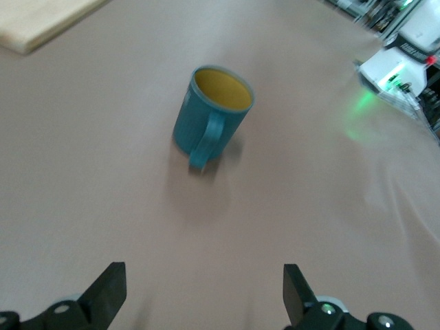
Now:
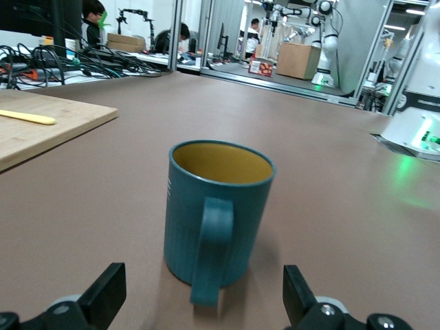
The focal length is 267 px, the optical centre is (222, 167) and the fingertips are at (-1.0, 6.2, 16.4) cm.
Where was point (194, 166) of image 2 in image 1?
[204, 84]
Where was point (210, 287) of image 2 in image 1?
[202, 158]
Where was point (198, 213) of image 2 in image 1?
[204, 120]
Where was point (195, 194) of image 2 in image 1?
[205, 109]
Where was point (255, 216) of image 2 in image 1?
[234, 128]
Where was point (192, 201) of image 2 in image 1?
[201, 111]
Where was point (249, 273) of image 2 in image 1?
[222, 156]
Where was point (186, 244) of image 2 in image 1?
[192, 132]
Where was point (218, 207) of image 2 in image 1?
[216, 120]
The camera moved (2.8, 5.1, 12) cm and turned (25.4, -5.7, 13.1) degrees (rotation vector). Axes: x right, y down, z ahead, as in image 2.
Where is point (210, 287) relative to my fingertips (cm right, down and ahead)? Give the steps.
Same point in image 1: (202, 158)
Lens distortion: small
Corrected for the turn = (202, 158) rotated by (-25.4, 5.7, -13.1) degrees = (241, 284)
Parallax in x = 241 - 210 = 31 px
Pixels from centre = 241 - 222 = 19 px
Depth = (focal length × move right - pixels from centre × move ahead) / parallax = (267 × 2.8 - 19 × 12) / 31 = (747.6 - 228) / 31 = 519.6 / 31 = 16.8 cm
Right of the camera = (x - centre x) × depth / focal length = (210 - 222) × 16.8 / 267 = -0.8 cm
Down from the camera = (y - centre y) × depth / focal length = (287 - 167) × 16.8 / 267 = 7.6 cm
Offset = (right, down, depth) - fingertips = (-0.8, 7.6, 16.8) - (-1.0, 6.2, 16.4) = (0.2, 1.4, 0.4) cm
Between the fingers? maybe
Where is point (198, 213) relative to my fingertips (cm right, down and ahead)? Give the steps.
Same point in image 1: (204, 120)
Lens distortion: small
Corrected for the turn = (204, 120) rotated by (-25.4, 5.7, -13.1) degrees = (234, 242)
Parallax in x = 234 - 198 = 36 px
Pixels from centre = 234 - 222 = 12 px
Depth = (focal length × move right - pixels from centre × move ahead) / parallax = (267 × 2.8 - 12 × 12) / 36 = (747.6 - 144) / 36 = 603.6 / 36 = 16.8 cm
Right of the camera = (x - centre x) × depth / focal length = (198 - 222) × 16.8 / 267 = -1.5 cm
Down from the camera = (y - centre y) × depth / focal length = (213 - 167) × 16.8 / 267 = 2.9 cm
Offset = (right, down, depth) - fingertips = (-1.5, 2.9, 16.8) - (-1.0, 6.2, 16.4) = (-0.5, -3.3, 0.4) cm
Between the fingers? no
